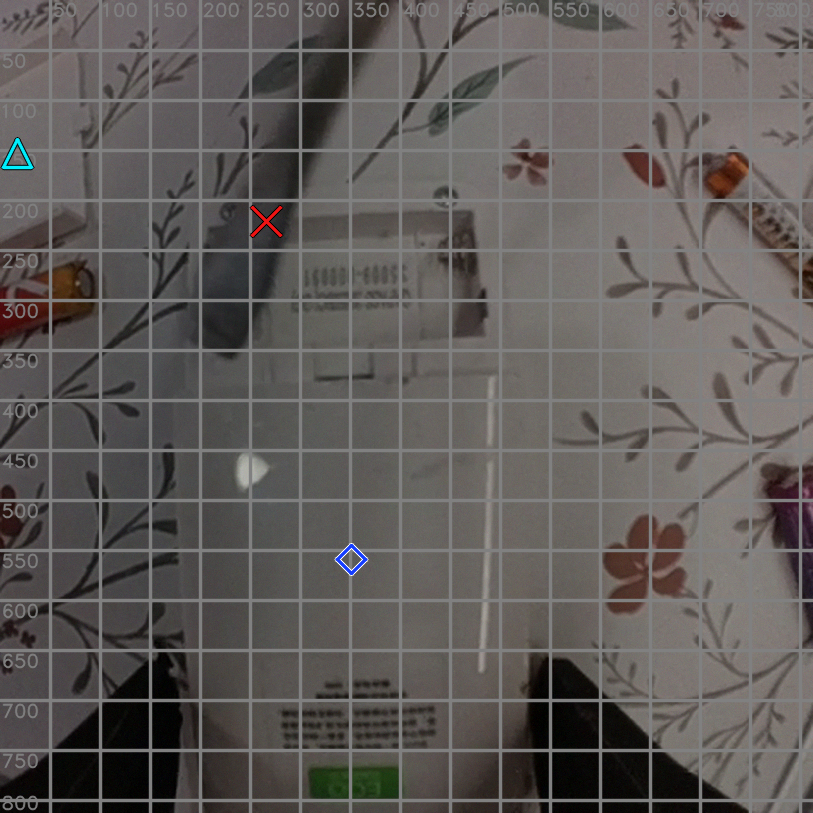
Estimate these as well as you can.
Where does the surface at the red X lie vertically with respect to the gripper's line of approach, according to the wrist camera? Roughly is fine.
Estimate: 7 centimetres up.
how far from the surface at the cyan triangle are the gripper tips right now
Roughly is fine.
Roughly 14 centimetres.
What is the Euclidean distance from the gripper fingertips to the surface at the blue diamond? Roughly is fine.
It measures 3 centimetres.
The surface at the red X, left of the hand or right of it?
I'd say left.
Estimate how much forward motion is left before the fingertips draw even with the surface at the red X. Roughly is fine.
Roughly 4 centimetres ahead of the tips.
